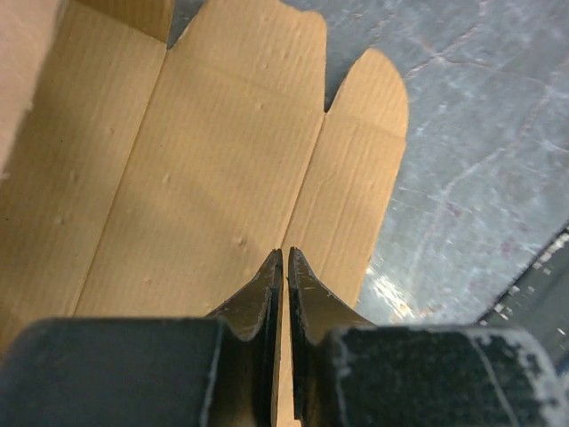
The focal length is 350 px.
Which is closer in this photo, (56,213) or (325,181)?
(56,213)

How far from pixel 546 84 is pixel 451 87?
7.0 cm

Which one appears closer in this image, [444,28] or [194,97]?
[194,97]

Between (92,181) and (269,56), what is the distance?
11.7 cm

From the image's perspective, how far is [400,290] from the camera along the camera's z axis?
8.14 inches

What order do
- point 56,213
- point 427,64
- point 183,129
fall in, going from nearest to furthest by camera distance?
1. point 56,213
2. point 183,129
3. point 427,64

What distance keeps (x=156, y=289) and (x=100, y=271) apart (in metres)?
0.025

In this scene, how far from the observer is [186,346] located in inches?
1.28

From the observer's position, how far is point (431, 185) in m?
0.213

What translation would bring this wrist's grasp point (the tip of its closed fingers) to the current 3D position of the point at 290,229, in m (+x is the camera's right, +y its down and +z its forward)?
(0.002, -0.011, 0.047)

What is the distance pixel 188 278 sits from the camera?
0.160 metres

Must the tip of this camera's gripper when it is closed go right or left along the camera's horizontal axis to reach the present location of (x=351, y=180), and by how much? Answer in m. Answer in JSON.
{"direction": "right", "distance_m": 0.038}

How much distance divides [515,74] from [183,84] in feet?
0.688

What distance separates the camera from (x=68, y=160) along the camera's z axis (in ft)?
0.499

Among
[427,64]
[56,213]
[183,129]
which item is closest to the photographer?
[56,213]

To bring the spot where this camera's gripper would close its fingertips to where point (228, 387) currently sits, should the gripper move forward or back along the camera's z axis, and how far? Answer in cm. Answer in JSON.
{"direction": "back", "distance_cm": 11.3}

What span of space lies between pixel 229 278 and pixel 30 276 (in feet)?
0.293

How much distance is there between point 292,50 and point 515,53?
148 mm

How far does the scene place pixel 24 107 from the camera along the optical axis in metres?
0.176

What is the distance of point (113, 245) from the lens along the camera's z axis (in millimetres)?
154

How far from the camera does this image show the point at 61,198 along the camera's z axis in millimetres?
150

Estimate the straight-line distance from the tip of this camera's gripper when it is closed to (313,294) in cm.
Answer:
5.4

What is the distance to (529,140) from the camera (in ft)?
0.739

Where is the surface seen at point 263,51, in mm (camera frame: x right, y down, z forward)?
(-15, -93, 199)

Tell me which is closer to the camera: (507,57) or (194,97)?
(194,97)

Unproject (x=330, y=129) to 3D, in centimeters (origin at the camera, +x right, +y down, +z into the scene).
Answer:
(2.3, -4.9, 20.2)

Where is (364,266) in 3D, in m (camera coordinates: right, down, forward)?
(0.044, 0.030, 0.203)
